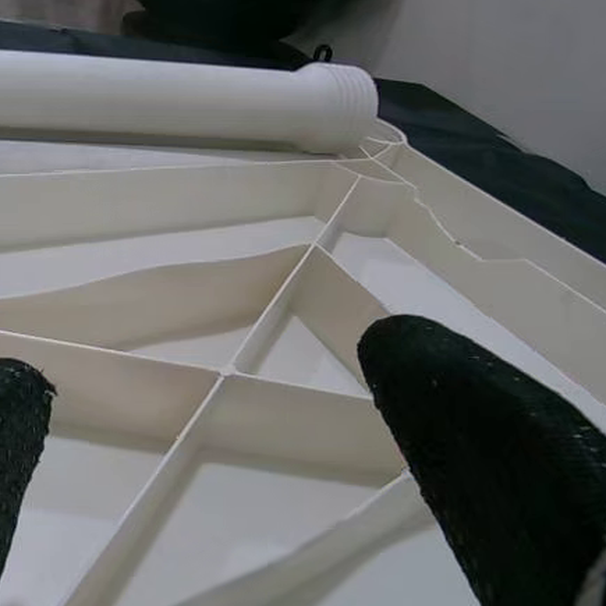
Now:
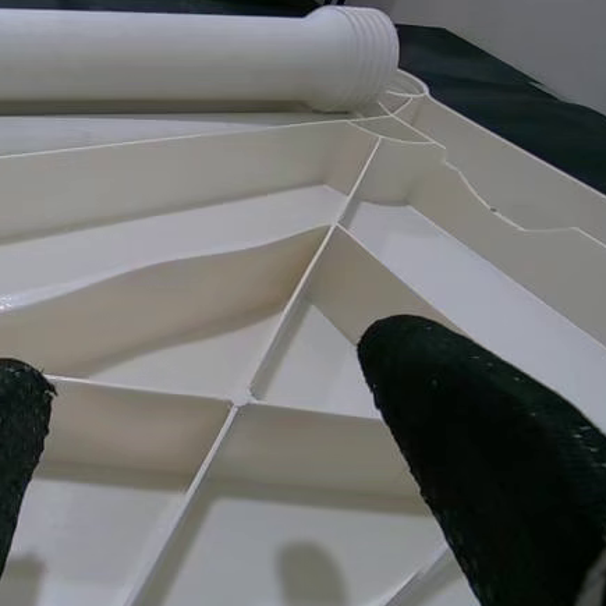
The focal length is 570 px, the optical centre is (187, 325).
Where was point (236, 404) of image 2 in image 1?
[222, 374]
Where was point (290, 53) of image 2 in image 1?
[281, 99]
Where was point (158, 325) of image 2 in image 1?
[159, 323]
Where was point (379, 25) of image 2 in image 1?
[361, 81]
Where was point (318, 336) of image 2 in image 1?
[298, 339]
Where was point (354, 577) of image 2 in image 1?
[321, 530]
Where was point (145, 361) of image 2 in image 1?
[148, 353]
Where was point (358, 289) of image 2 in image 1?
[334, 300]
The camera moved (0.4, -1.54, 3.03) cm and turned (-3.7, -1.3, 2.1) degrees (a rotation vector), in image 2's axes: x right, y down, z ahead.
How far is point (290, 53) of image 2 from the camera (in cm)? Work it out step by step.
Same point in image 1: (281, 99)
Lens distortion: small
Corrected for the turn = (281, 99) rotated by (3.7, 1.3, -2.1) degrees = (288, 51)
Parallax in x = 288 - 290 = -2 px, too small to triangulate
Estimated depth ≈ 29.3 cm
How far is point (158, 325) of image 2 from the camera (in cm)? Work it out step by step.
Same point in image 1: (159, 323)
Lens distortion: small
Corrected for the turn = (159, 323) rotated by (3.7, 1.3, -2.1) degrees = (171, 287)
Parallax in y = 287 - 325 = -38 px
Pixels from centre = 287 - 325 = -38 px
Depth = (focal length * move down - pixels from centre * move ahead) / parallax = (570 * (-1.54) - (-38) * 3.03) / (-38) = (-877.8 - (-115.14)) / (-38) = -762.66 / (-38) = 20.1 cm
